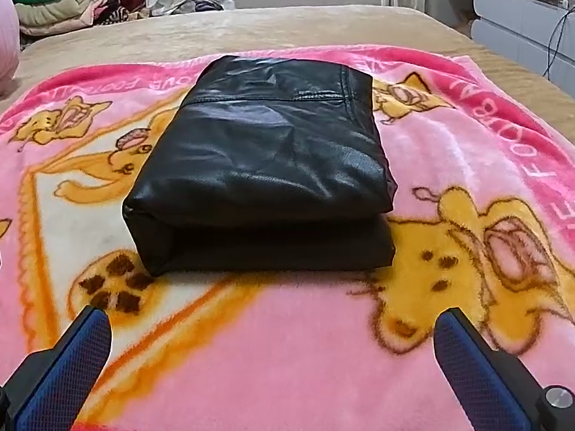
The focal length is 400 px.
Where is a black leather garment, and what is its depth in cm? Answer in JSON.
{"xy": [270, 177], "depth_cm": 28.1}
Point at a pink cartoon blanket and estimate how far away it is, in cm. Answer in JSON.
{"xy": [570, 216], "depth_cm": 32.6}
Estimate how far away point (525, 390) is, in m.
0.07
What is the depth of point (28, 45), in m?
1.78
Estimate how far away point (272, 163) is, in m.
0.29
